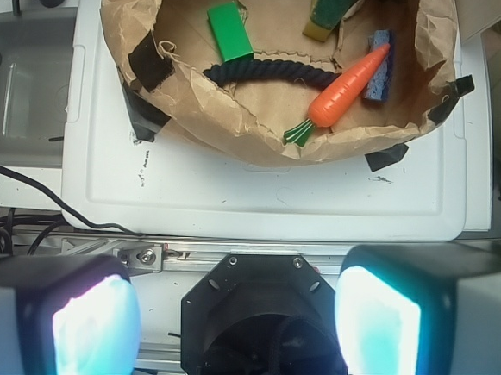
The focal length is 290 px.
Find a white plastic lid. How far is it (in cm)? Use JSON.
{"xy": [265, 193], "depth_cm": 28.2}
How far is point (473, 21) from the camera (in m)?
0.261
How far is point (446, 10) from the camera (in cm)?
18.3
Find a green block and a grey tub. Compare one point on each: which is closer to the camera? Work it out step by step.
Green block: pixel (229, 32), depth ≈ 27.2 cm
Grey tub: pixel (15, 100), depth ≈ 37.1 cm
Comparison: 27.2 < 37.1
Closer to the camera: green block
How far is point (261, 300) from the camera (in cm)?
22.4
